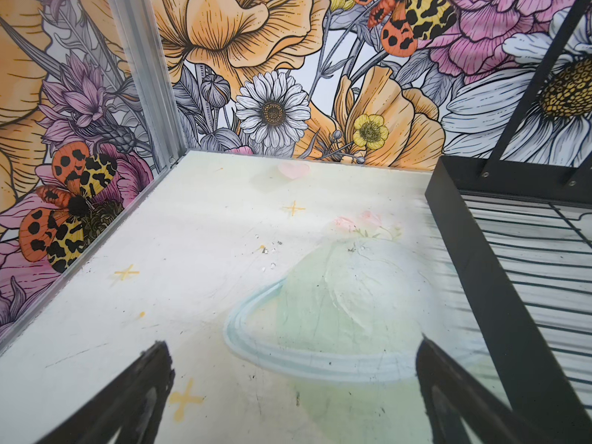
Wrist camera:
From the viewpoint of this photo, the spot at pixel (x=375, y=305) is 235 millimetres away.
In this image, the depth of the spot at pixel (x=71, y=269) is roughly 252 millimetres.
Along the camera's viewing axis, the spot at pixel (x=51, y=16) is 255 millimetres out.
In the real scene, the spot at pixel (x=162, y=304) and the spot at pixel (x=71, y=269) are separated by 109 millimetres, point to point.
